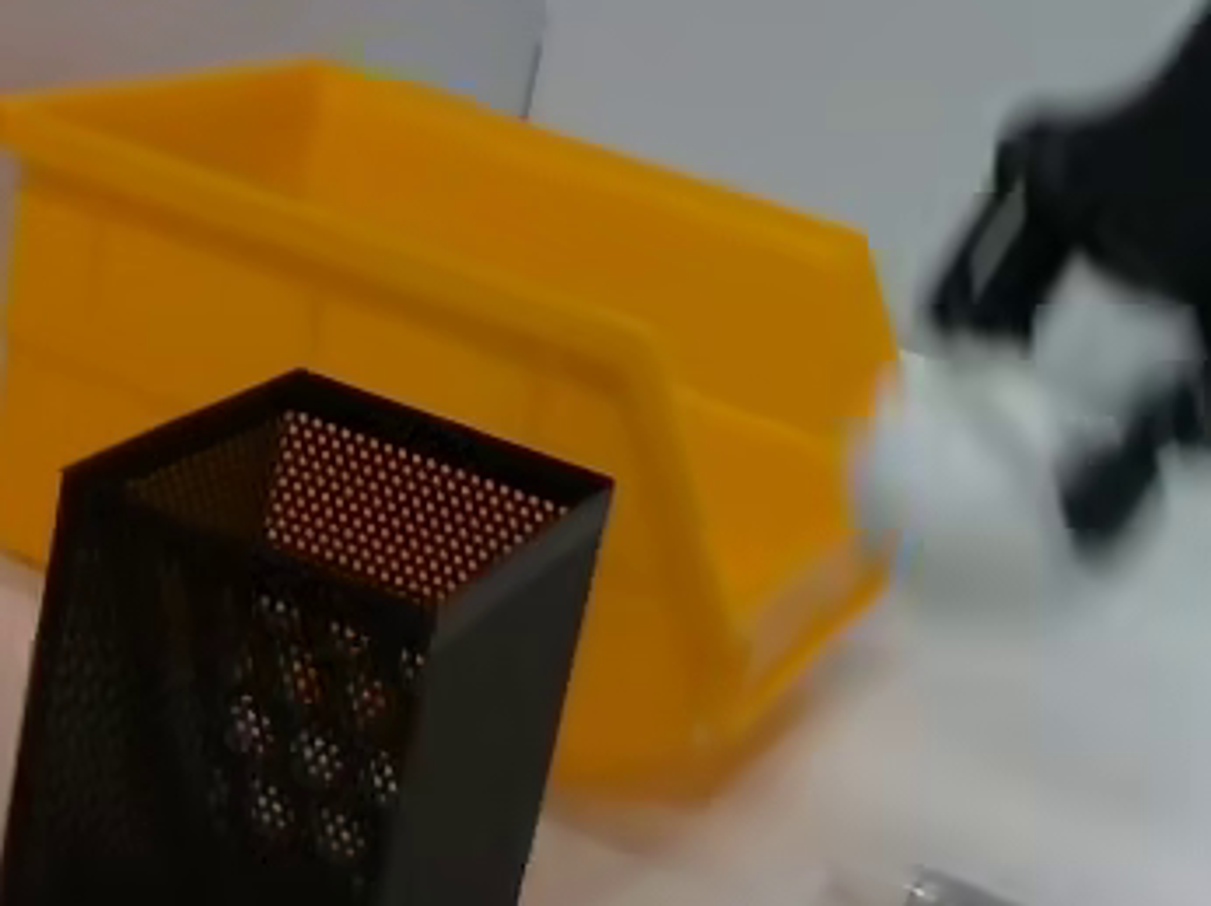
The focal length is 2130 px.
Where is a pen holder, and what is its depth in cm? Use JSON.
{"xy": [278, 701], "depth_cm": 35.9}
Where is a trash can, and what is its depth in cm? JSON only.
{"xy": [404, 246], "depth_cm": 48.8}
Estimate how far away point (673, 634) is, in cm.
47.8
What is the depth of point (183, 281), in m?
0.514
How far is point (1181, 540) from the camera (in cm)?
76.4
